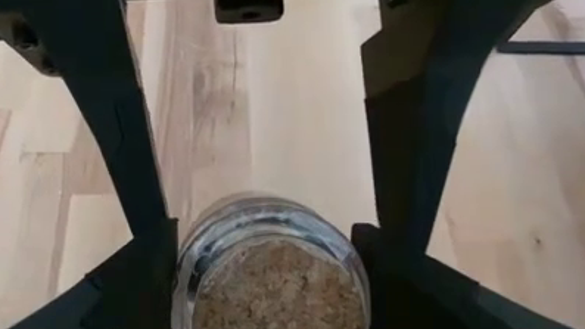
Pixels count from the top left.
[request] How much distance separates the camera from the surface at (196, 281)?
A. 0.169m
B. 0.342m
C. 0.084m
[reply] C
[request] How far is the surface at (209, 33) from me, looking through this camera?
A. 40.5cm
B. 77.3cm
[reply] A
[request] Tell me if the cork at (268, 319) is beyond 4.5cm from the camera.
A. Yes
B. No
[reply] A
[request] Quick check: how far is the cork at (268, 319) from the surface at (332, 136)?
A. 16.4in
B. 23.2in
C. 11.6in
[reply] C
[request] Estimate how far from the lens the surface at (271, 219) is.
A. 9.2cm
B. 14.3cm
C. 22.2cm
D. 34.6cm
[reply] A
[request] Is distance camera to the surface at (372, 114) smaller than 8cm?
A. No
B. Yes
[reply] A
